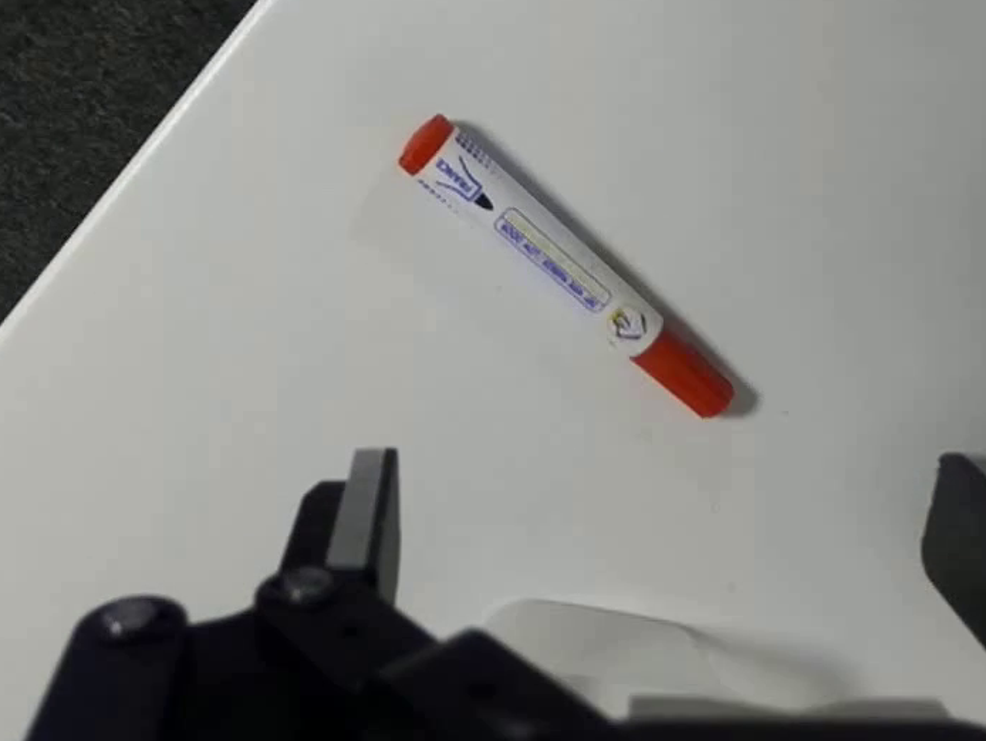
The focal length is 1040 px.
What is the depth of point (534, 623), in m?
0.384
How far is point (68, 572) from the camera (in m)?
0.363
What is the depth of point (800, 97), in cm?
31.5
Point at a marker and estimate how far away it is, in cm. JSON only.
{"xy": [446, 161], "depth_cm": 31.2}
